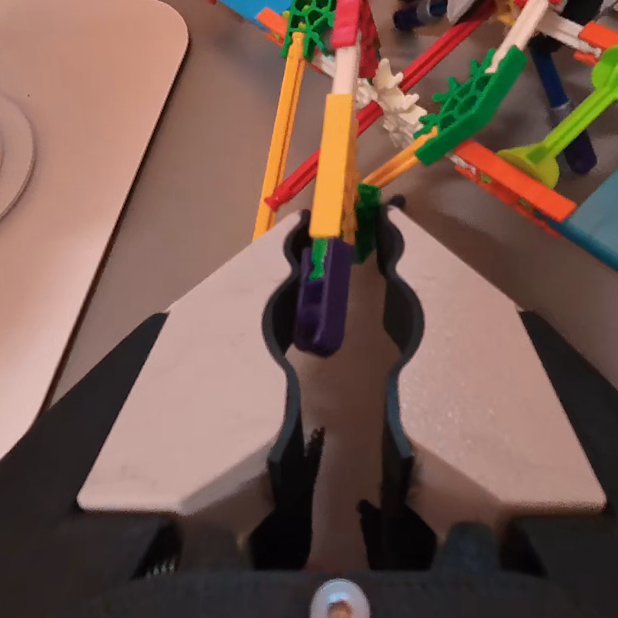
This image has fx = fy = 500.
(1) does the surface at (565, 439) exceed 100 mm in distance from the camera
Solution: No
(2) So how far away from us is the surface at (275, 35) in this picture?
Solution: Around 180 mm
(3) The surface at (199, 300) from the surface at (565, 439), distance?
Solution: Around 67 mm
(4) Let me check the distance from the surface at (71, 489) to the surface at (537, 517).
Solution: Around 59 mm
(5) i need the depth for the surface at (365, 500)
Solution: Around 173 mm
(6) What's the straight distance from the surface at (275, 35) over to the surface at (365, 500)?
Solution: Around 168 mm
